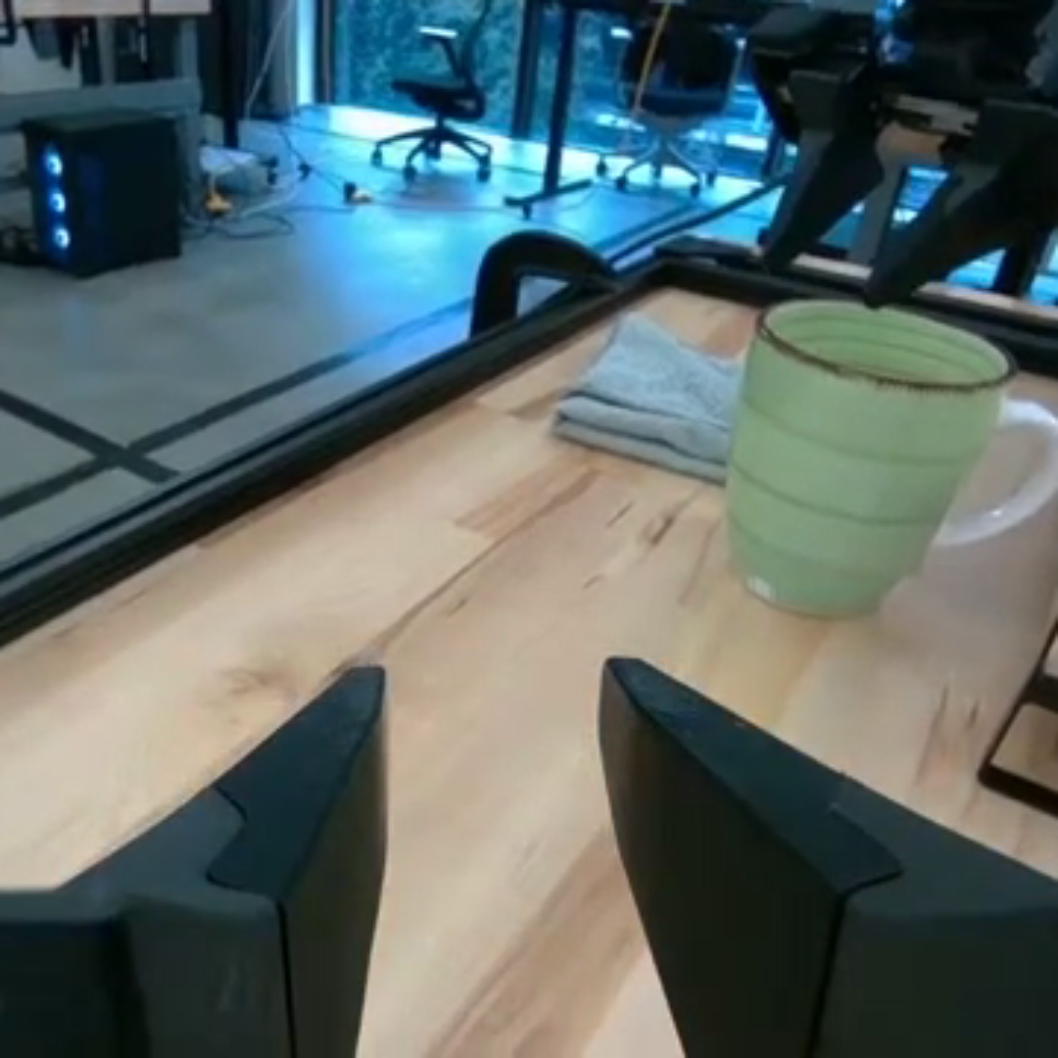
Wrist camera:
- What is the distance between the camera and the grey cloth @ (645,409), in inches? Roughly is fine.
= 19
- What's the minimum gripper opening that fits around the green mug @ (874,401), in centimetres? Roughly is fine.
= 12
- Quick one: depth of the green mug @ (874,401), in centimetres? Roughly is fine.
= 31
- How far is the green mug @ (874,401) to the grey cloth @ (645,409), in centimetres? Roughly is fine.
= 18
